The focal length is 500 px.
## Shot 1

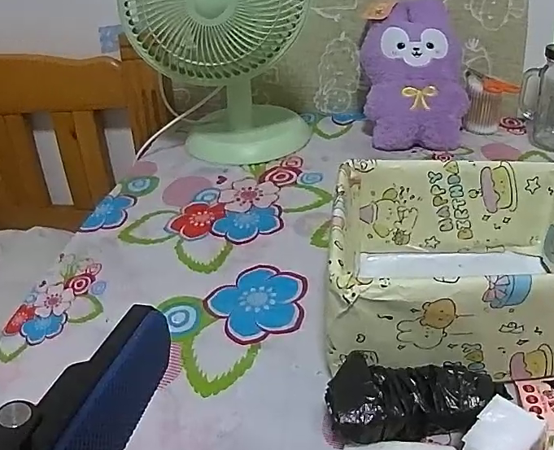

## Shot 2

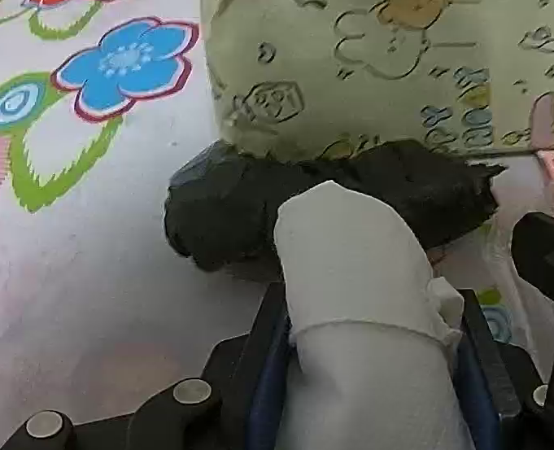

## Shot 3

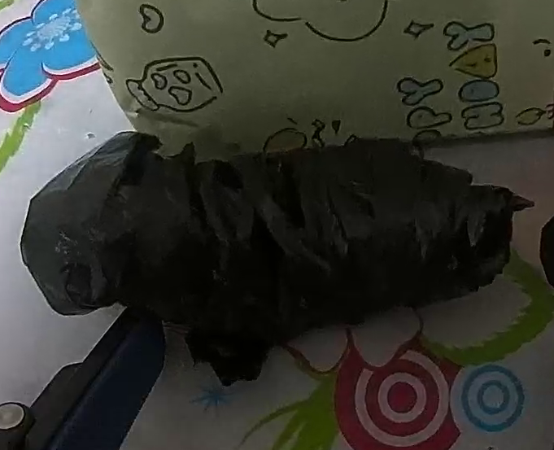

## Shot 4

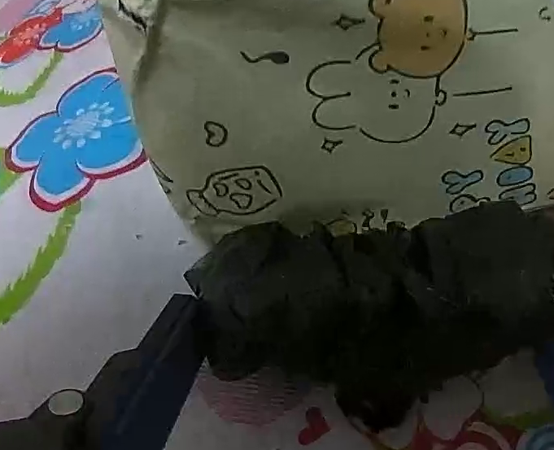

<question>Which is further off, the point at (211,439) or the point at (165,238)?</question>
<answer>The point at (165,238)</answer>
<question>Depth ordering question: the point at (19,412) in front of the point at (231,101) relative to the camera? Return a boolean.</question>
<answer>False</answer>
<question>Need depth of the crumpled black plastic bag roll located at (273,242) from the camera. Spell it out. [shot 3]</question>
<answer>One hundred one millimetres</answer>
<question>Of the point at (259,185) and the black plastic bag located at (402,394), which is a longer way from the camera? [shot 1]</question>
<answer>The point at (259,185)</answer>
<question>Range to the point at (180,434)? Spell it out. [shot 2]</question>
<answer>Seventy-three millimetres</answer>
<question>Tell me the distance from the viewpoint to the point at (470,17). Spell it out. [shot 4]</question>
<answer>Eighty-four millimetres</answer>
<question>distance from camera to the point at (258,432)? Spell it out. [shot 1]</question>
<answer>Three hundred five millimetres</answer>
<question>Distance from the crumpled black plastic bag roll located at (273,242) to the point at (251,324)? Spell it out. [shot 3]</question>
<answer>Twenty millimetres</answer>
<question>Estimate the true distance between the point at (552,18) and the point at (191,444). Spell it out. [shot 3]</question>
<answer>One hundred thirty millimetres</answer>
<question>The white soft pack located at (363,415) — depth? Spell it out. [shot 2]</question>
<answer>Eighty millimetres</answer>
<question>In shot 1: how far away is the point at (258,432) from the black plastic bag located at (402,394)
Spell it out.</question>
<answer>Ninety-seven millimetres</answer>
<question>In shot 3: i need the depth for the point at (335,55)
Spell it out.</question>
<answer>One hundred six millimetres</answer>
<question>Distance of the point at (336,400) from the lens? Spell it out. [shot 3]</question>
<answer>One hundred ten millimetres</answer>
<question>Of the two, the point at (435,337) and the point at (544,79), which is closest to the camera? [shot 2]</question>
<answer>The point at (435,337)</answer>
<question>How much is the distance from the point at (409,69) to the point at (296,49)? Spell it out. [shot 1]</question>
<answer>One hundred ninety-nine millimetres</answer>
